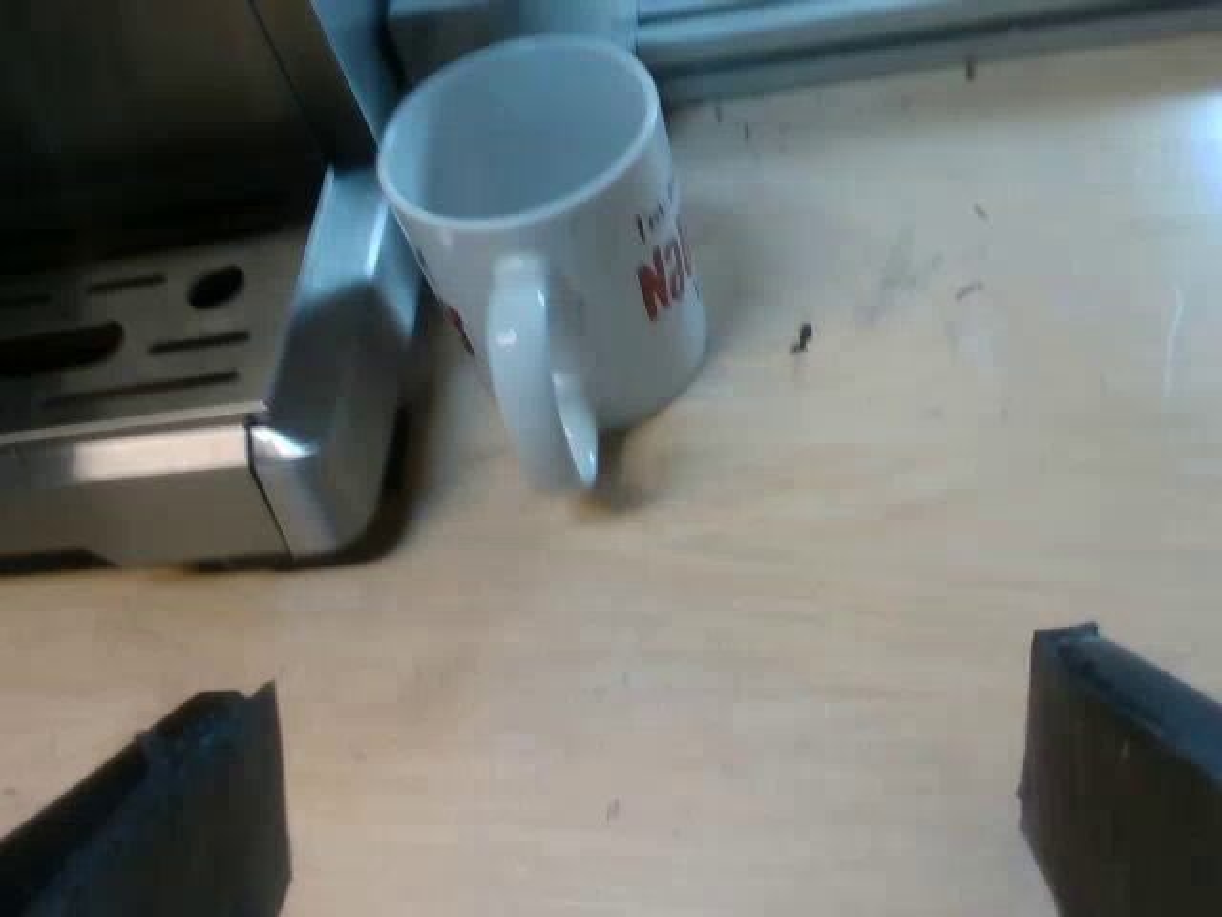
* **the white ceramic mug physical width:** 7.7 cm
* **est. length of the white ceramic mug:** 12.1 cm
